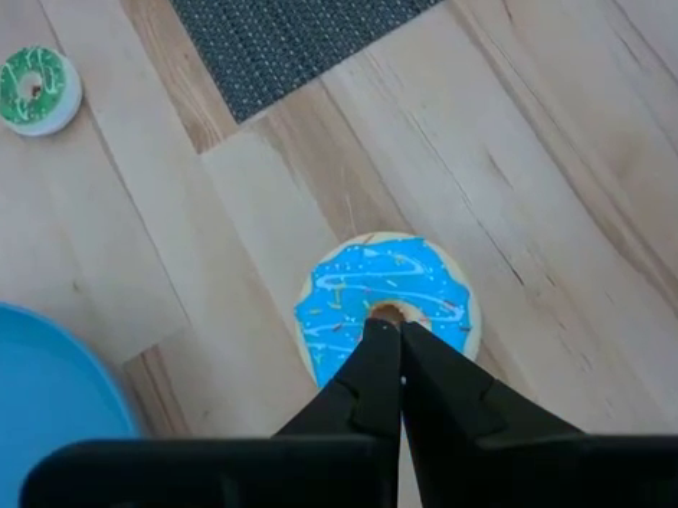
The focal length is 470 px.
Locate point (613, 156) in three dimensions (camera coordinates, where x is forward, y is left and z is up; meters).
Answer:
(0.222, -0.134, 0.048)

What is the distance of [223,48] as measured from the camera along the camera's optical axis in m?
0.27

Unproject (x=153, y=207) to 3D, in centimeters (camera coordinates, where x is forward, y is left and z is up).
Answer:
(25.8, 10.1, 2.5)

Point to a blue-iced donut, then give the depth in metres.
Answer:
[387, 307], 0.207 metres

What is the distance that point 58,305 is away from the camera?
258 millimetres

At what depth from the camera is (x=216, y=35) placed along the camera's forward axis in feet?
0.88

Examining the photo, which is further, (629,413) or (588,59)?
(588,59)

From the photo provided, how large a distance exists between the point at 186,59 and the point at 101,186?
0.283ft

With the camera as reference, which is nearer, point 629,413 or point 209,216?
point 629,413

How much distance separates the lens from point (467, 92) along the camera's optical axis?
0.784 ft

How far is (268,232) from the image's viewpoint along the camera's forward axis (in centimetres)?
24.5

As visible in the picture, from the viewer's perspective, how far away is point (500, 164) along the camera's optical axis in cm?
23.1

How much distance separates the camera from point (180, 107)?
0.869ft

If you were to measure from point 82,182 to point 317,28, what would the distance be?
15.7 centimetres

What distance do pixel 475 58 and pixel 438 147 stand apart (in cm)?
5.2

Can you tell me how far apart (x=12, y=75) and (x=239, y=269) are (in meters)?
0.17

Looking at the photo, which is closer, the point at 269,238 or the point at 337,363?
the point at 337,363

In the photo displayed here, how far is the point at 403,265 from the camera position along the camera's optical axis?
0.663 ft
